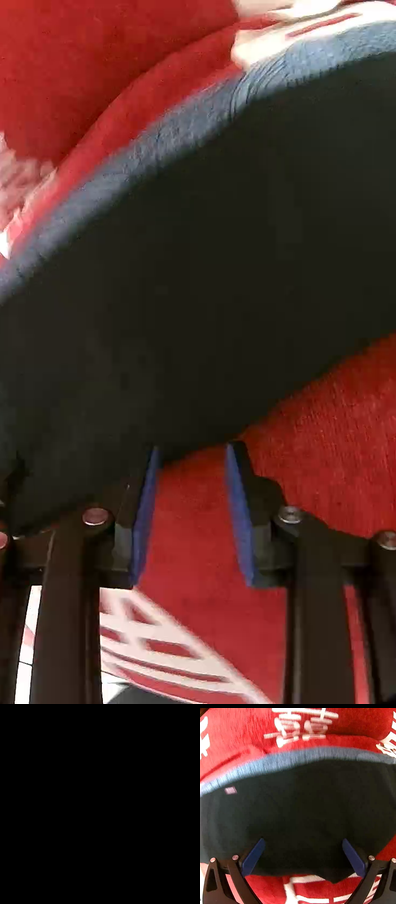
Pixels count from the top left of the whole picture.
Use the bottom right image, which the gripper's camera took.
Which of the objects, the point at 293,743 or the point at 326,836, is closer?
the point at 326,836

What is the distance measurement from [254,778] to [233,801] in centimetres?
6.6

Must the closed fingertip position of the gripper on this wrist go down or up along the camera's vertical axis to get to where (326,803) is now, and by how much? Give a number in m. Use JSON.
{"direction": "up", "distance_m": 0.046}

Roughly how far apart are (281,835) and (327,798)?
0.095 meters

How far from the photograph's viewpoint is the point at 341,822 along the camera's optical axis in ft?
0.445

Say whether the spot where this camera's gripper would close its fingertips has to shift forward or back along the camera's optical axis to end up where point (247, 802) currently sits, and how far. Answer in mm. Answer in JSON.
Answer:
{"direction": "forward", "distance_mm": 31}

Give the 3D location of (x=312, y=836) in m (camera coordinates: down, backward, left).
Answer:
(0.045, -0.134, -0.021)

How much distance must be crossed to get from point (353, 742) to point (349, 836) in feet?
0.839

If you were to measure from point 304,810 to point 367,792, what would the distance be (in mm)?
118

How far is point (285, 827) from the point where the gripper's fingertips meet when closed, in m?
0.030

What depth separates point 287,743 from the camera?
20.0 cm

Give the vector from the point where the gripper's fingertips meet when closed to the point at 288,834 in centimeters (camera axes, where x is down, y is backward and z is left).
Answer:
(0.3, -0.8, 2.1)

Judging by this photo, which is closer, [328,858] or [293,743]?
[328,858]

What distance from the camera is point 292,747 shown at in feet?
0.659

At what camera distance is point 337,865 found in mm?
109

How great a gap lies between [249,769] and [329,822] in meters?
0.187

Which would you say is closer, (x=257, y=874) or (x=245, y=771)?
(x=257, y=874)

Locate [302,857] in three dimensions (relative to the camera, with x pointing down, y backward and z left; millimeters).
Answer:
(76, -123, -6)

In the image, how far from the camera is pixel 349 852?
0.090 meters

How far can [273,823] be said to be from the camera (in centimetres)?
14.4

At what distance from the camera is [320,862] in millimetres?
116

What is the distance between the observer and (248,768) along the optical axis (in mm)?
166

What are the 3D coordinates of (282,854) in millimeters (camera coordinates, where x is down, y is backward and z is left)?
(74, -126, 24)

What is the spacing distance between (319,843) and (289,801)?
0.266ft

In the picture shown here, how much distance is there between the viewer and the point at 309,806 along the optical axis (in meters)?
0.148
